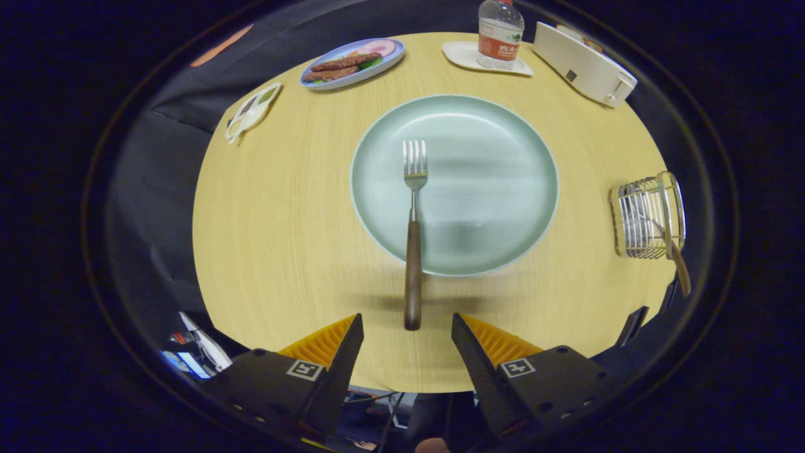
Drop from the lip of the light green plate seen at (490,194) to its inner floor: 22 mm
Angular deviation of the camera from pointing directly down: 13°
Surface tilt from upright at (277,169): 90°
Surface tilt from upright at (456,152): 88°
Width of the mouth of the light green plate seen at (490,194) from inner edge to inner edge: 206 mm
